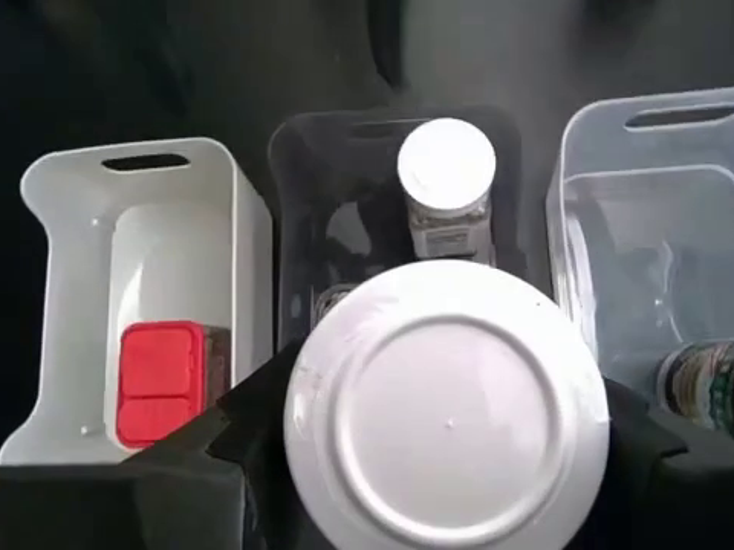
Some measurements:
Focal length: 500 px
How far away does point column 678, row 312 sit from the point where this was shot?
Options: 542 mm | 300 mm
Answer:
300 mm
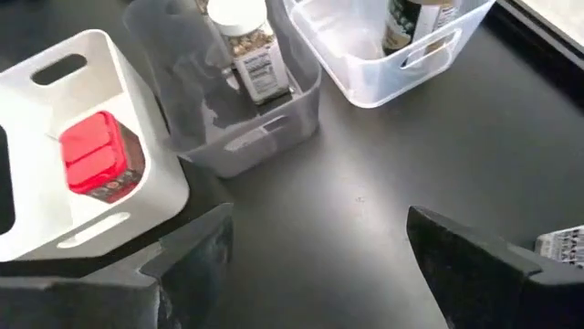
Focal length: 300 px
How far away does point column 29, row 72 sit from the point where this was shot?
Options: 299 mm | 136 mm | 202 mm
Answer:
299 mm
